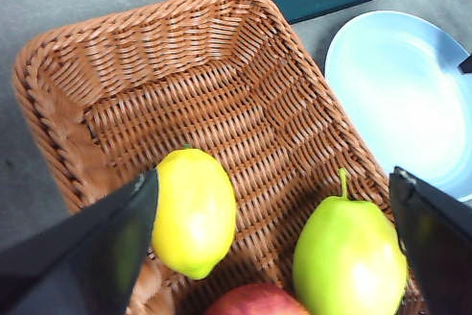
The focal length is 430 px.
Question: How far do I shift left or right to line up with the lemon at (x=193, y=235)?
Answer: I'd say 4.8 cm left.

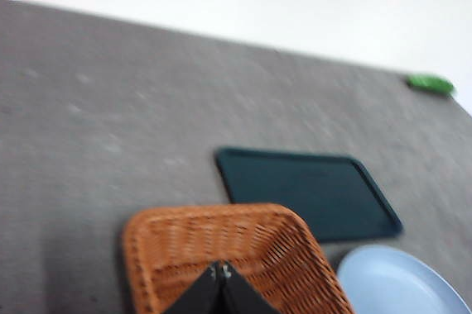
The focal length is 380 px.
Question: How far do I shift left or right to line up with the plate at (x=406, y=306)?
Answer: I'd say 23.2 cm right.

